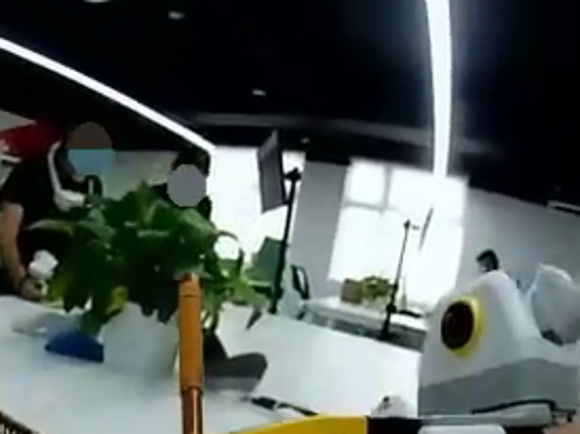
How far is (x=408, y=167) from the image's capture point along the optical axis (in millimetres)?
5116

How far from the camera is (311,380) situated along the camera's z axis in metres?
0.915

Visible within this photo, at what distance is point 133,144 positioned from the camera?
5479 mm

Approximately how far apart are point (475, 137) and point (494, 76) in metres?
1.261

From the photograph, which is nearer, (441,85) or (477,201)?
(441,85)

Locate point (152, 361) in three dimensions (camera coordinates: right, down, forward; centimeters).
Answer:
(-22.3, 23.6, 68.0)

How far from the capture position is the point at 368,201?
523.7cm

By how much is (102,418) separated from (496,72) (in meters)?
3.366

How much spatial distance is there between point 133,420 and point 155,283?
0.215 metres

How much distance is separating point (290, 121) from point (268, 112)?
26.0 cm

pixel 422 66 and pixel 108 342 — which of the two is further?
pixel 422 66

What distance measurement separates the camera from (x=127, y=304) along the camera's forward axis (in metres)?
0.659

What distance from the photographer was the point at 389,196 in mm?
5113

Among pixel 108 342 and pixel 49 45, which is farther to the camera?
pixel 49 45

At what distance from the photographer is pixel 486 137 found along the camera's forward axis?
4.156m

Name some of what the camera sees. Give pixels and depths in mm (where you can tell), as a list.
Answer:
- potted green plant [138,253]: 631 mm
- orange-brown wooden handle [188,369]

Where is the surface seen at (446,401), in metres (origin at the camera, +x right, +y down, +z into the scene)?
(0.077, 0.080, 0.187)

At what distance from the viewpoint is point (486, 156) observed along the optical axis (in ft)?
14.877
